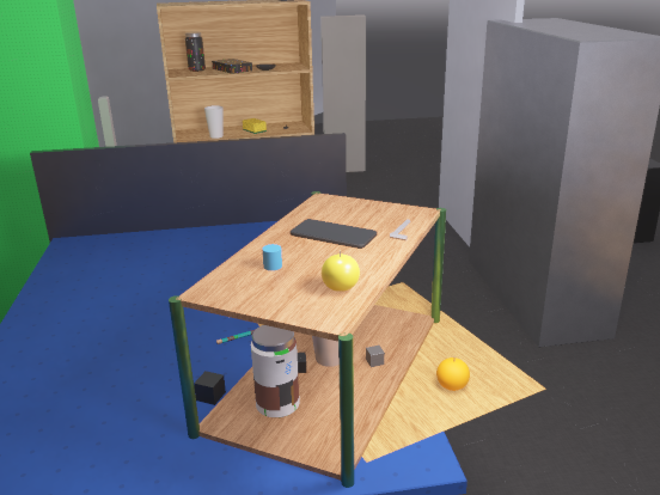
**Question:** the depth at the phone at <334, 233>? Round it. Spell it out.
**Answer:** One hundred seventeen centimetres

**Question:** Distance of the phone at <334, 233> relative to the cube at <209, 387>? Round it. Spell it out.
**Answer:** Thirty-six centimetres

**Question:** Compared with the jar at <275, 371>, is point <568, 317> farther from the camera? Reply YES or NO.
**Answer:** YES

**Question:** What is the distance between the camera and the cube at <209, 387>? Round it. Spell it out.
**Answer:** One hundred fourteen centimetres

